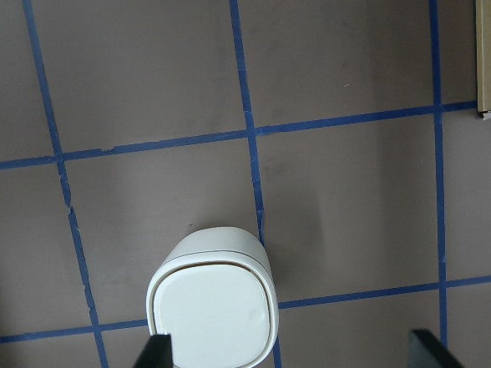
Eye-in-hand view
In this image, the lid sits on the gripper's left.
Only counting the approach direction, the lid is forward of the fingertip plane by 9 inches.
